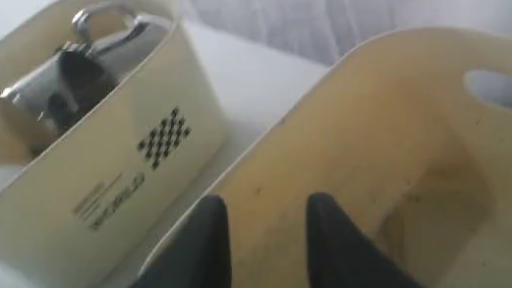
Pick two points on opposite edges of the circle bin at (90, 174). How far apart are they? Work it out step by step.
True span ≈ 20.5 cm
Edges: (0, 41), (144, 237)
Apparent span = √((144 − 0)² + (237 − 41)²) = 243 px
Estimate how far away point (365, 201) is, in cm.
36.2
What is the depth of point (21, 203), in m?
0.308
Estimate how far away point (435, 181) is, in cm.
38.1
